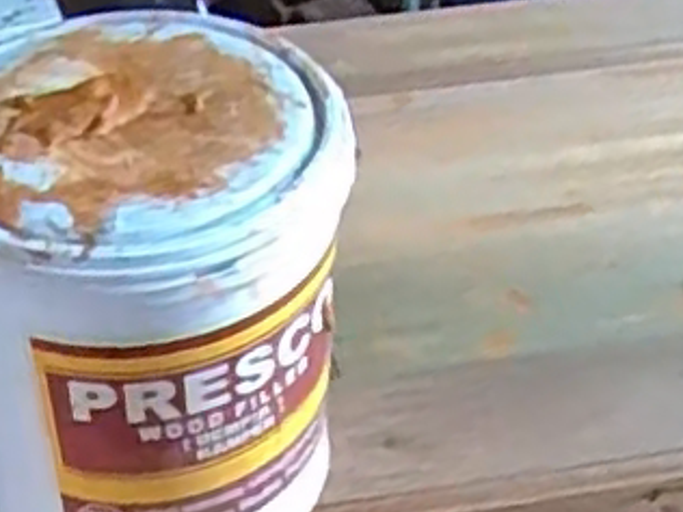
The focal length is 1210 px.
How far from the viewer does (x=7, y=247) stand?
1.391ft

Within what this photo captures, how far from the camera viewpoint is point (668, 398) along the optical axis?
66.9 cm

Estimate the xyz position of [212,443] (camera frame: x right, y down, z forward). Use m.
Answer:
(-0.054, 0.079, 0.504)

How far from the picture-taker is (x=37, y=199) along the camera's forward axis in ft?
1.451

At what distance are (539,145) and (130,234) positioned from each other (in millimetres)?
586

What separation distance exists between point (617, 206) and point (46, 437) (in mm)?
538

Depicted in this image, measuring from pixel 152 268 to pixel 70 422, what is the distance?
8.9 centimetres

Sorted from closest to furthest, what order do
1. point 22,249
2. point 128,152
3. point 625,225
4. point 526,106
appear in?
point 22,249, point 128,152, point 625,225, point 526,106

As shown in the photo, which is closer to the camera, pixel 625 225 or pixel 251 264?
pixel 251 264

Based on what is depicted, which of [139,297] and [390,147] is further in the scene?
[390,147]

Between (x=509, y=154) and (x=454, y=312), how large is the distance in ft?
0.667

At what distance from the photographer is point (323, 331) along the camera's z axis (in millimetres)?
528

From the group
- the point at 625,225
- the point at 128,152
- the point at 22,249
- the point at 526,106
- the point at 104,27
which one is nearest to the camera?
the point at 22,249

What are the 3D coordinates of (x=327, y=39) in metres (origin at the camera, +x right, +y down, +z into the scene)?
(-0.013, -0.186, 1.044)

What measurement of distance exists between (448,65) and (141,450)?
64.2 centimetres

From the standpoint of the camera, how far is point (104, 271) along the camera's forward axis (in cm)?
42.7

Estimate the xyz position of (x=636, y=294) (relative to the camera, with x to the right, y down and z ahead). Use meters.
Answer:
(0.194, 0.026, 0.821)

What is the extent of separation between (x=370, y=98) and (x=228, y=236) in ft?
2.022

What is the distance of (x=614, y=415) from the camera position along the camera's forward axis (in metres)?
0.655

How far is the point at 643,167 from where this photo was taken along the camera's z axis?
3.117ft

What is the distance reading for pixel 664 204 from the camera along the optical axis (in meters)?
0.909

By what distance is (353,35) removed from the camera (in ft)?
3.459

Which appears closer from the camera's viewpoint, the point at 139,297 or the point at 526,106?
the point at 139,297
